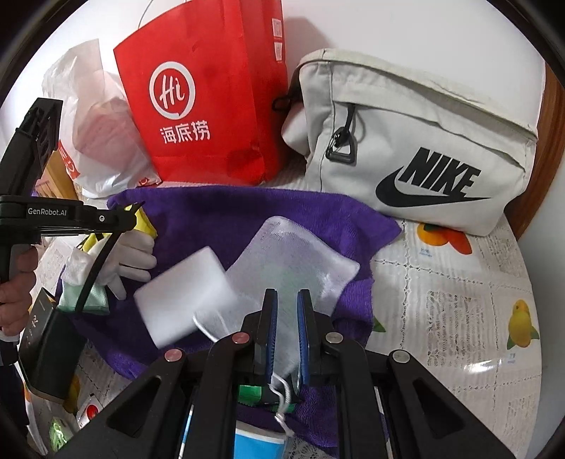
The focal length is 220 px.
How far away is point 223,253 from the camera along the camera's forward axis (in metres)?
0.22

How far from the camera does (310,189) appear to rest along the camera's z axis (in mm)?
270

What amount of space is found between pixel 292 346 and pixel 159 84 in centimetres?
32.9

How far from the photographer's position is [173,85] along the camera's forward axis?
193 mm

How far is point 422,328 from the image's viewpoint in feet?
0.51

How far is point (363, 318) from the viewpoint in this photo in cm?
12.6

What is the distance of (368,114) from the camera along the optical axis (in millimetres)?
176

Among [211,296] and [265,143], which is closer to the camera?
[211,296]

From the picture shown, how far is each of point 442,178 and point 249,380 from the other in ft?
0.77

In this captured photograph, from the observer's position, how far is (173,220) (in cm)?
25.5

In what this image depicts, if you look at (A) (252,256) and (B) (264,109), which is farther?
(B) (264,109)

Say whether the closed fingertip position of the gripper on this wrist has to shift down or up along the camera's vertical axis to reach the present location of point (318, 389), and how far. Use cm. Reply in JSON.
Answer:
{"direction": "down", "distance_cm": 5.5}

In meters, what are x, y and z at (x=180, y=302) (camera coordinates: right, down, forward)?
(-0.082, 0.048, 0.149)

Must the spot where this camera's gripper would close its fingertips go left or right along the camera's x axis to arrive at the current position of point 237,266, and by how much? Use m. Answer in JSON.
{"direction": "left", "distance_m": 0.040}

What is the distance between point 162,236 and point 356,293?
233 mm

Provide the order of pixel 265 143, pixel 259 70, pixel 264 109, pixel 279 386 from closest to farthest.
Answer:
pixel 279 386
pixel 259 70
pixel 264 109
pixel 265 143

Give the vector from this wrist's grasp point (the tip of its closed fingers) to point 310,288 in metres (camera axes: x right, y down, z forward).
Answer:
(0.015, -0.003, 0.018)

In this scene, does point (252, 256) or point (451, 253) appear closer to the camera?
point (252, 256)

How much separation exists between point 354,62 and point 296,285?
0.21 meters

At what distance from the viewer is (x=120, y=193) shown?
0.859 feet

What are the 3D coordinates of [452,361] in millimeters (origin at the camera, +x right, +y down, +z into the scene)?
(147, 108, 129)

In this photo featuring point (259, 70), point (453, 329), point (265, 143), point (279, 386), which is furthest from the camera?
point (265, 143)

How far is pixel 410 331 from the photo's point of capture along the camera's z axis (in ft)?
0.51

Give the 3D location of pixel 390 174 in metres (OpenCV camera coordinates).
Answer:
(0.105, -0.067, 0.196)

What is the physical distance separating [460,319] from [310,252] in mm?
167

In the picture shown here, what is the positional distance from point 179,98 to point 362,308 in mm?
298

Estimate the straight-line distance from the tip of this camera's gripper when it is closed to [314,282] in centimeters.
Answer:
2.7
